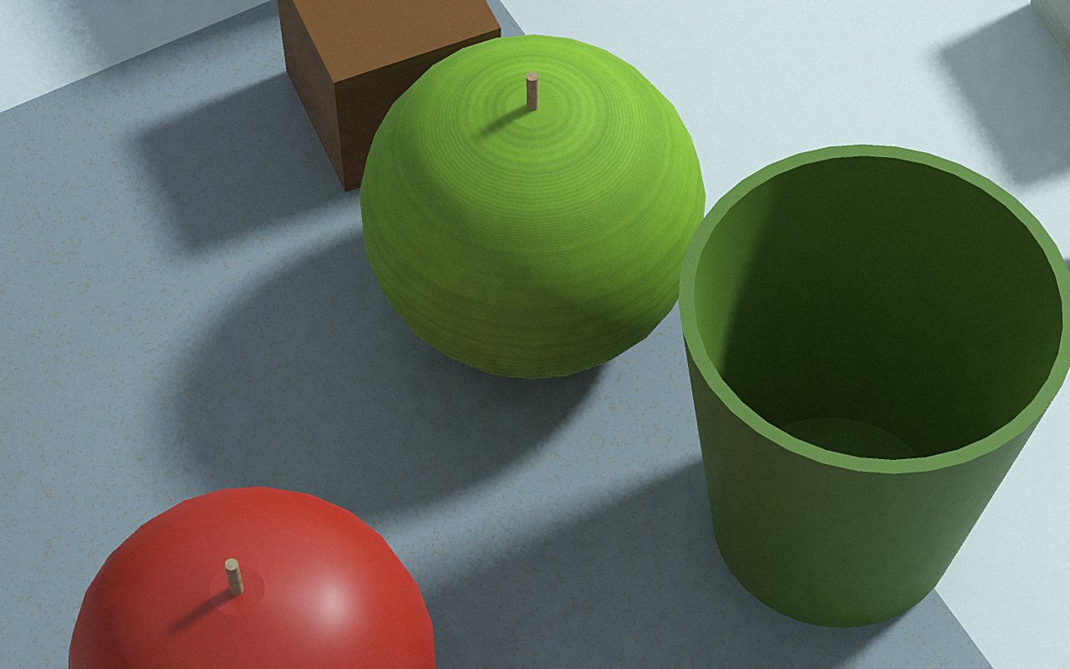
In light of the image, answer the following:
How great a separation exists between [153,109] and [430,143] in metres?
0.12

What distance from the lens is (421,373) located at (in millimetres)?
581

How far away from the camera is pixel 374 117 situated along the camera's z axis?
59.2cm

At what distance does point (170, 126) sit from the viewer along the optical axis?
24.49 inches

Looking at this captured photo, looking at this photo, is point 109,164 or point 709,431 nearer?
point 709,431

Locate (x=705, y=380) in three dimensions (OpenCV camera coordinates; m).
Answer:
(0.033, 0.009, 0.478)

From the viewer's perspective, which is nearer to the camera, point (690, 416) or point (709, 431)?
point (709, 431)

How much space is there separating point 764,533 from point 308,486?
0.366ft

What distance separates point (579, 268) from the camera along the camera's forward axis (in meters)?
0.53

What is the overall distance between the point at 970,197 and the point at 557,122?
89 mm

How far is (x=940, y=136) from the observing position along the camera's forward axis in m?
0.62

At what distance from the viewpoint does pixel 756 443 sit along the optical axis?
0.48m

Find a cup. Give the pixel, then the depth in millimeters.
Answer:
(864, 363), 554 millimeters

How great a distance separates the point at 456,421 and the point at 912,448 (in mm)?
105

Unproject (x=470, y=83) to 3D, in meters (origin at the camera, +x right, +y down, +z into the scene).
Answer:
(-0.014, -0.055, 0.540)

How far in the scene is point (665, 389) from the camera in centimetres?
57.9

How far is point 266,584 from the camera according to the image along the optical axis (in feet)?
1.55
